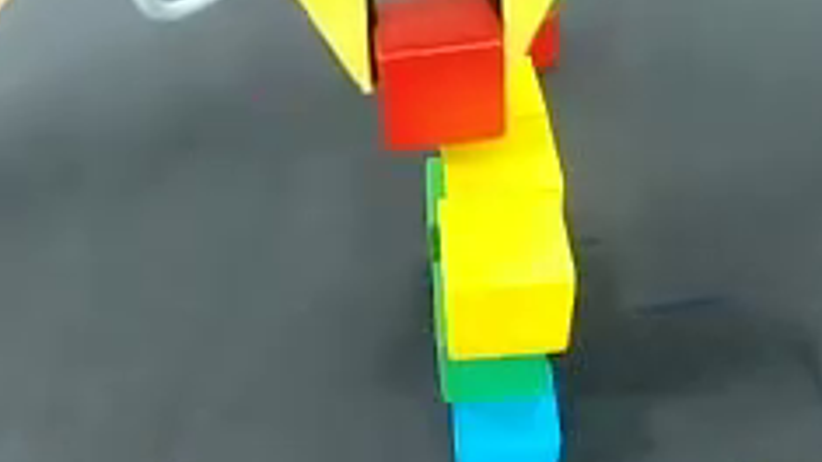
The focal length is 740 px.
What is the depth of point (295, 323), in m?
0.27
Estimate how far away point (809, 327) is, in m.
0.26
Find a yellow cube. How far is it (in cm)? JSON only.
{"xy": [505, 246], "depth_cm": 17.5}
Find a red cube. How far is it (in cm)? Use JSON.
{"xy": [442, 78], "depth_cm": 18.0}
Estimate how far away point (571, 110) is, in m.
0.35
